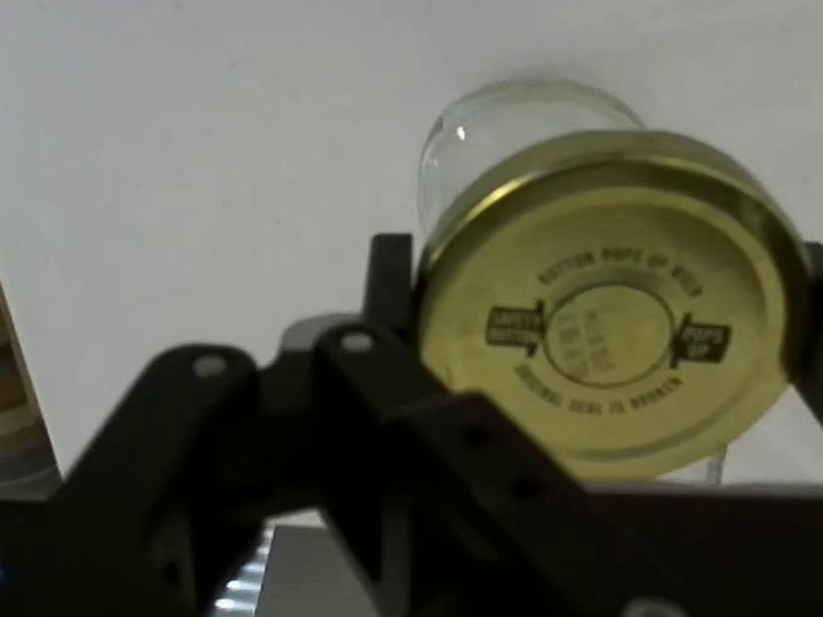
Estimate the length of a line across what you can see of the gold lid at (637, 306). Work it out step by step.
Physical size: about 6.5 cm
Edges: (469, 187), (773, 402)
Size in pixels = sqrt((773 - 469)^2 + (402 - 187)^2) = 372 px
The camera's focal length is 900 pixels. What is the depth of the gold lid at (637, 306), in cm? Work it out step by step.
Depth = focal length * physical size / size in pixels = 900 * 6.5 / 372 = 15.7 cm
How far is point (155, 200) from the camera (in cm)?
35.5
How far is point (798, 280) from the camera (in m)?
0.147
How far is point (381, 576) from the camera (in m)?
0.108
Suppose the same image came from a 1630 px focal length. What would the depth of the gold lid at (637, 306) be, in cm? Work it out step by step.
Depth = focal length * physical size / size in pixels = 1630 * 6.5 / 372 = 28.5 cm
